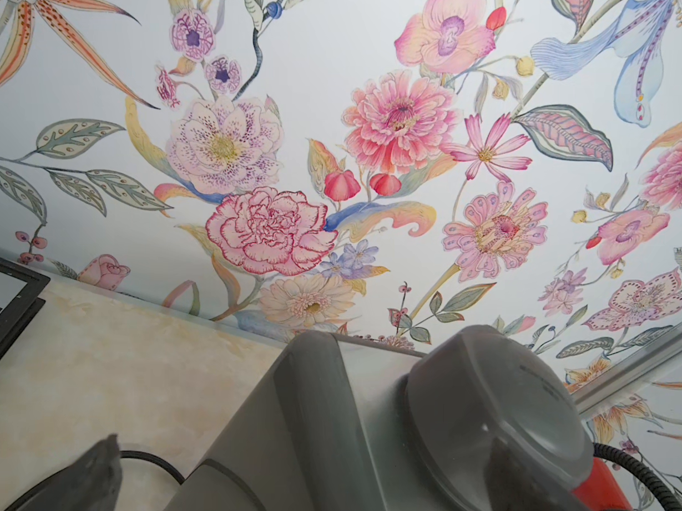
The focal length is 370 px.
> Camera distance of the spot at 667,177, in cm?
52.1
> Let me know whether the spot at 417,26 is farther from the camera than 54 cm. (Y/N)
N
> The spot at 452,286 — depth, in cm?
57.4
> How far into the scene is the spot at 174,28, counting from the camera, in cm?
31.0
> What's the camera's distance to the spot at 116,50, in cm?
31.1
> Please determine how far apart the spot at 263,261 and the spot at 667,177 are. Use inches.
20.8
